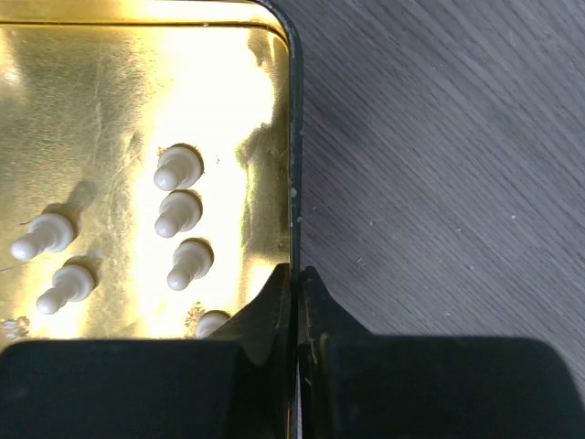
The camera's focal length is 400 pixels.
1. What is the depth value of the point at (245, 183) in mm? Just the number.
156
2. What's the range from the camera to the point at (545, 127) in mm? Just the number.
143
3. how far away is the point at (409, 324) from the camera in this shot
Answer in mm. Just the number.
172
4. From this vantage point, how far off is the point at (179, 155) in mm? Just the number.
152
5. What's the distance between the point at (57, 231) and the point at (486, 335) in mm? Just the number.
192
6. If I'm looking through this camera, how far away is the point at (409, 255) in mm? Just the number.
162
7. What's the z-distance of the point at (57, 231) from the camera in mm? Just the number.
164
